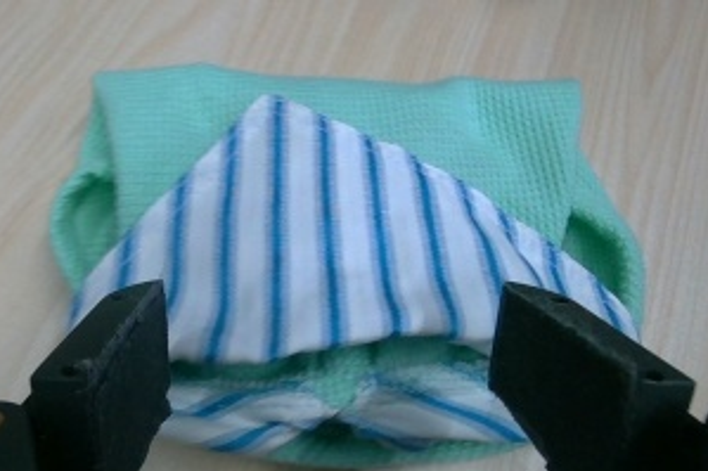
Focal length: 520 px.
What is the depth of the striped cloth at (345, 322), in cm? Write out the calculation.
Physical size ≈ 10.9 cm
Opposite edges: (191, 170), (464, 439)
Size in the image = √((464 - 191)² + (439 - 170)²) = 383 px
Distance = focal length · physical size / size in the image = 520 · 10.9 / 383 = 14.8 cm
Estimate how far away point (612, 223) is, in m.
0.17
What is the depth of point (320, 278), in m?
0.14
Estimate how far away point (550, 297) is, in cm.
9.0
